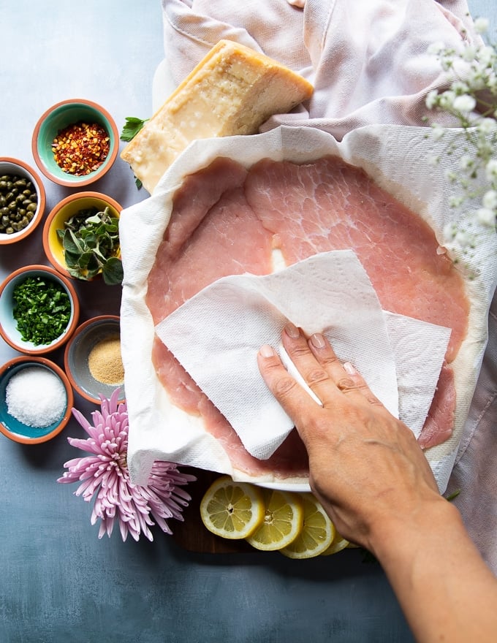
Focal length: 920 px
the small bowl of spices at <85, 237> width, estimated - 8.7 centimeters.
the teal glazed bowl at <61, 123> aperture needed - 8.1 centimeters.
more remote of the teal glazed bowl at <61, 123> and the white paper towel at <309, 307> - The teal glazed bowl.
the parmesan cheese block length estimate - 15.7 centimeters.
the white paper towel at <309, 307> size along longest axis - 24.0 centimeters.
